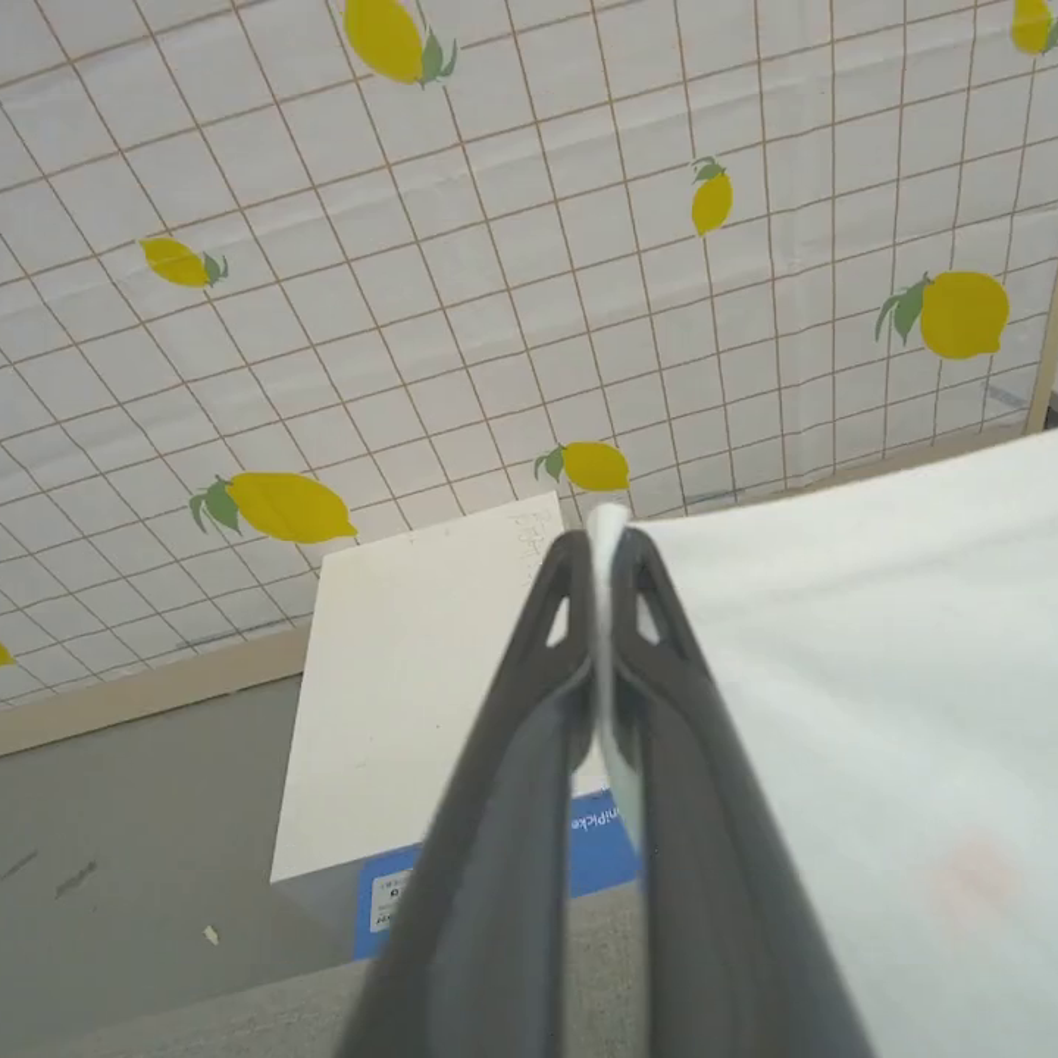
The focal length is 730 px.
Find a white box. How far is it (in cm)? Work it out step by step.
Location: (431, 691)
Edge pixels: (292, 898), (454, 521)
Span in the image = sqrt((454 - 292)**2 + (898 - 521)**2) = 410 px
Physical span ~ 31.4 cm
Depth = focal length * physical span / span in the image = 730 * 31.4 / 410 = 55.9 cm
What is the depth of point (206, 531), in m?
0.624
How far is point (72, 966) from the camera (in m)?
0.586
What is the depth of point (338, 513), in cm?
63.5
